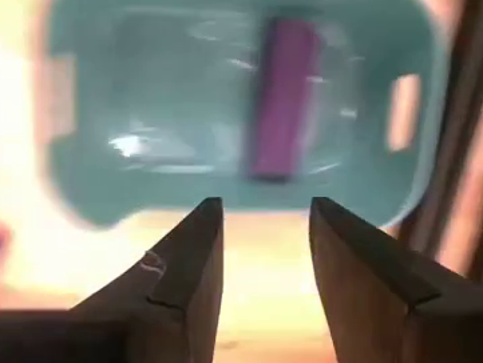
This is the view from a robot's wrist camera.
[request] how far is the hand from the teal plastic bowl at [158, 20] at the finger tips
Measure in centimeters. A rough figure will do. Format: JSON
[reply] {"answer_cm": 13}
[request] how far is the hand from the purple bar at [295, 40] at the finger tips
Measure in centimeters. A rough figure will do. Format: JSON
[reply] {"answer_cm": 12}
